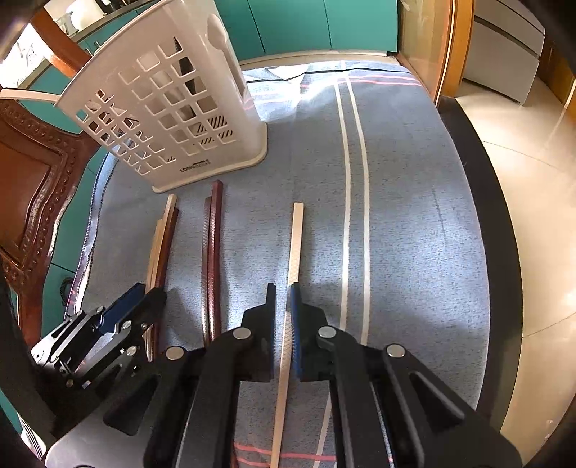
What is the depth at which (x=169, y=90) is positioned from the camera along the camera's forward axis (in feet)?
0.368

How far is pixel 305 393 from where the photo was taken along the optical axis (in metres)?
0.108

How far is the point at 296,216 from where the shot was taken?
0.508ft

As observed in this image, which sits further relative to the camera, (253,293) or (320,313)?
(253,293)

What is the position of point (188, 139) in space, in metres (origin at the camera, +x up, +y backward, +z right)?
(0.076, -0.156, -0.078)

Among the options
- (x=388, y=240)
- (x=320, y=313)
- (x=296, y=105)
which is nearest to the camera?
(x=320, y=313)

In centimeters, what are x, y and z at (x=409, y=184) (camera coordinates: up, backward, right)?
(3.5, -13.8, 8.9)

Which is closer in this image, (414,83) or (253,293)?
(253,293)

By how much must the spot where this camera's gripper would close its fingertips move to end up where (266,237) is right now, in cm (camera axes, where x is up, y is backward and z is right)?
(3.4, -2.9, -1.4)

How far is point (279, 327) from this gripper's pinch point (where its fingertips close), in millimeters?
22

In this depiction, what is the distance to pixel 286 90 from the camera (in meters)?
0.217

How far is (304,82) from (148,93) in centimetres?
17.3

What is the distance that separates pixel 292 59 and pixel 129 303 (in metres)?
1.493

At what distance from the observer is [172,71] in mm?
97

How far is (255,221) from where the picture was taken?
0.165m

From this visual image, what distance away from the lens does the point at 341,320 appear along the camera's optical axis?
0.122 metres

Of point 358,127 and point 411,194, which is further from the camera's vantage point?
point 358,127

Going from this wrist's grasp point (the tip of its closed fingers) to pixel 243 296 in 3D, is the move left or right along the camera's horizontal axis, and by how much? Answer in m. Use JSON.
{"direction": "left", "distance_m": 0.029}

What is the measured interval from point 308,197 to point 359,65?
0.636 ft

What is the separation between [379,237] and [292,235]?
0.058 meters

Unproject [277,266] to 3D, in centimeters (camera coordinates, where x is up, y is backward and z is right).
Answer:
(-2.2, -14.7, -0.5)

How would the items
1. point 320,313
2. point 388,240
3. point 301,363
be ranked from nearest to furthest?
point 301,363
point 320,313
point 388,240

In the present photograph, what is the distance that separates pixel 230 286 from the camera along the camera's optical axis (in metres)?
0.150

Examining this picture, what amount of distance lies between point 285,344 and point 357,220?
92 millimetres

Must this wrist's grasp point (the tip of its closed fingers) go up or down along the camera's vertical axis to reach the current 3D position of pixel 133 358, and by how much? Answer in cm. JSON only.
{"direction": "down", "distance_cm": 2.9}

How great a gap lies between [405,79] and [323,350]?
0.270m

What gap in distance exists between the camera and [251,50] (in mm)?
1076
